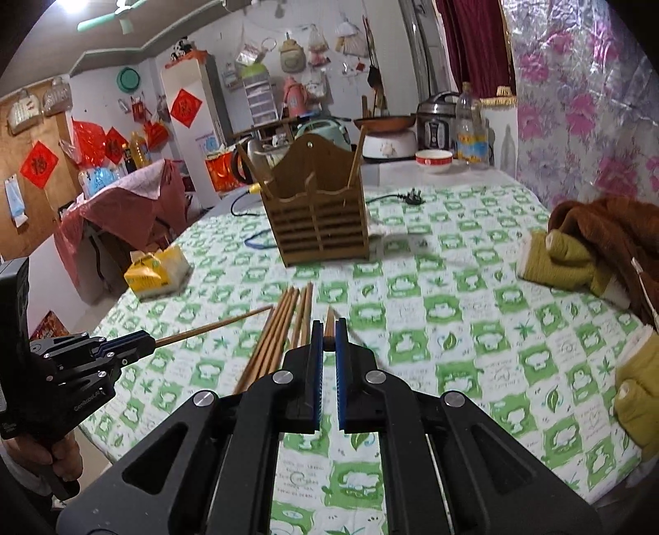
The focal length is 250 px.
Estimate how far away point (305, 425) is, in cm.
6.6
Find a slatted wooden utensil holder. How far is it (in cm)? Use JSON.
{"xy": [312, 194], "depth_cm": 34.3}
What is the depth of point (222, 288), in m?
0.401
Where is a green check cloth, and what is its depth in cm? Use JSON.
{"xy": [440, 305], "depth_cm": 28.0}
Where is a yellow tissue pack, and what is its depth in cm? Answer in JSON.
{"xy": [154, 273], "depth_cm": 39.7}
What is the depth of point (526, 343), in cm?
20.1
